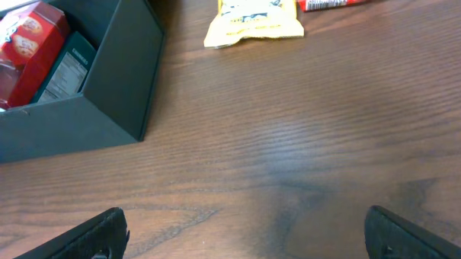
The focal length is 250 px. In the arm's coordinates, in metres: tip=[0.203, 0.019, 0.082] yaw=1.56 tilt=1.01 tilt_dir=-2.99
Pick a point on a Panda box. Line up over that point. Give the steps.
Panda box: pixel (30, 46)
Where the gripper would land: (275, 255)
Gap right in the image ~ -0.250 m
Gap up in the image ~ 0.209 m
Image right, in the arm's axes = (cos(yaw), sin(yaw)) = (cos(1.56), sin(1.56)) = (0.011, 1.000)
Image up, in the arm's axes = (-sin(yaw), cos(yaw)) = (-1.000, 0.011)
Move = gap right * image right + gap up * image up = -0.250 * (0.011, 1.000) + 0.209 * (-1.000, 0.011) = (-0.212, -0.248) m
New position = tip + move = (0.203, 0.019) + (-0.212, -0.248) = (-0.009, -0.229) m
Length of the move = sqrt((-0.212)**2 + (-0.248)**2) = 0.326 m
Already lined up (within 0.02 m)? 0.326 >= 0.02, so no
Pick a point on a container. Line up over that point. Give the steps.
Container: pixel (84, 114)
Where the gripper would land: (275, 255)
Gap right in the image ~ -0.146 m
Gap up in the image ~ 0.104 m
Image right, in the arm's axes = (cos(yaw), sin(yaw)) = (cos(1.56), sin(1.56)) = (0.011, 1.000)
Image up, in the arm's axes = (-sin(yaw), cos(yaw)) = (-1.000, 0.011)
Move = gap right * image right + gap up * image up = -0.146 * (0.011, 1.000) + 0.104 * (-1.000, 0.011) = (-0.106, -0.145) m
New position = tip + move = (0.203, 0.019) + (-0.106, -0.145) = (0.097, -0.126) m
Length of the move = sqrt((-0.106)**2 + (-0.145)**2) = 0.180 m
Already lined up (within 0.02 m)? 0.180 >= 0.02, so no
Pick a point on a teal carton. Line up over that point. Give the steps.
Teal carton: pixel (65, 72)
Where the gripper would land: (275, 255)
Gap right in the image ~ -0.240 m
Gap up in the image ~ 0.204 m
Image right, in the arm's axes = (cos(yaw), sin(yaw)) = (cos(1.56), sin(1.56)) = (0.011, 1.000)
Image up, in the arm's axes = (-sin(yaw), cos(yaw)) = (-1.000, 0.011)
Move = gap right * image right + gap up * image up = -0.240 * (0.011, 1.000) + 0.204 * (-1.000, 0.011) = (-0.207, -0.238) m
New position = tip + move = (0.203, 0.019) + (-0.207, -0.238) = (-0.004, -0.219) m
Length of the move = sqrt((-0.207)**2 + (-0.238)**2) = 0.315 m
Already lined up (within 0.02 m)? 0.315 >= 0.02, so no
